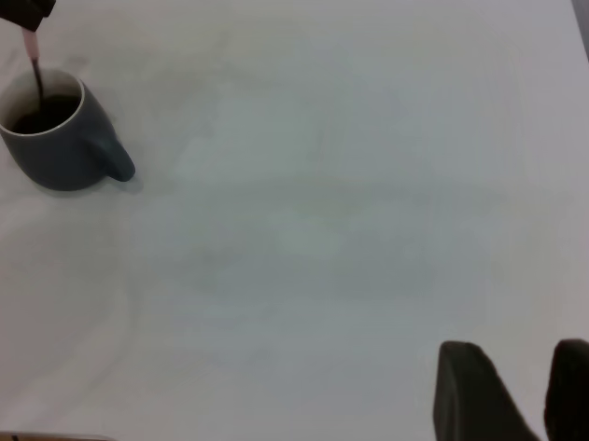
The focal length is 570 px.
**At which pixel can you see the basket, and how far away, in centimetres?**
I can't see the basket here.

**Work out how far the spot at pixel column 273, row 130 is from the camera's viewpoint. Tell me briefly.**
The spot at pixel column 273, row 130 sits 60.5 centimetres from the camera.

